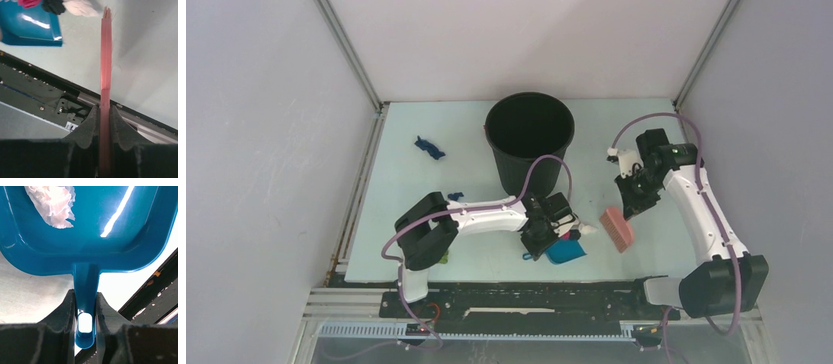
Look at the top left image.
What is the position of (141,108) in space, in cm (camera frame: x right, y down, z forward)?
(11.5, 4.3, 34.3)

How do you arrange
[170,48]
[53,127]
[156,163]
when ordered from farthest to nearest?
[53,127], [170,48], [156,163]

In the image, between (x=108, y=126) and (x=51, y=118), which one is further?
(x=51, y=118)

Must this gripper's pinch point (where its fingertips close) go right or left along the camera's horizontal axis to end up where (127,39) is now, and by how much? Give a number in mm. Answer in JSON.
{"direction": "right", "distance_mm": 48}

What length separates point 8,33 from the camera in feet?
0.99

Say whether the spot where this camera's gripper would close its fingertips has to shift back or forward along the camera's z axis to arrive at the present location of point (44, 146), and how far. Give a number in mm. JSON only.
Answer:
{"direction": "back", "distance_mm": 115}

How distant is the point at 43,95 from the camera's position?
1.249 ft

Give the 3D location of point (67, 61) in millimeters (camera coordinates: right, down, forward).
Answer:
(-40, -53, 314)

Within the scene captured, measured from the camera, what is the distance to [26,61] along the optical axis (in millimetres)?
338

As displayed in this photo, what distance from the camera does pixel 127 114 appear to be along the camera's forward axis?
14.38 inches

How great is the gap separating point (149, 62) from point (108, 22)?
0.506ft

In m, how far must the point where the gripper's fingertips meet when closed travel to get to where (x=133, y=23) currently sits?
0.16

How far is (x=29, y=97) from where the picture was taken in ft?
1.29

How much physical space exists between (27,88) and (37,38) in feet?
0.42

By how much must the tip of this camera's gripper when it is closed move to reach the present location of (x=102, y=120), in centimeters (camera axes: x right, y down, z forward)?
(-0.7, 0.3, -4.8)

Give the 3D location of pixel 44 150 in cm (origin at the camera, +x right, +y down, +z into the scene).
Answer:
(-0.9, 1.2, 3.3)

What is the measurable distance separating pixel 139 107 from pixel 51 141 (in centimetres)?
33.3

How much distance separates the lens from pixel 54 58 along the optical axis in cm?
31.7

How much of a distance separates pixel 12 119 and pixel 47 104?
137 mm

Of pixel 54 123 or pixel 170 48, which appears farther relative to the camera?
pixel 54 123

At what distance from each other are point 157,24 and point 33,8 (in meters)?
0.20

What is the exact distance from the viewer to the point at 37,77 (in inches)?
14.08

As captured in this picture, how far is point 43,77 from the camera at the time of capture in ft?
1.17

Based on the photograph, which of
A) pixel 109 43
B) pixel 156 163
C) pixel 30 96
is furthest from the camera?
pixel 30 96

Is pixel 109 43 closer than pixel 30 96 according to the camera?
Yes

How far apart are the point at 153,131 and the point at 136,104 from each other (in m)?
0.09

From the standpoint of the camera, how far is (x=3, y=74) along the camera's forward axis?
1.214ft
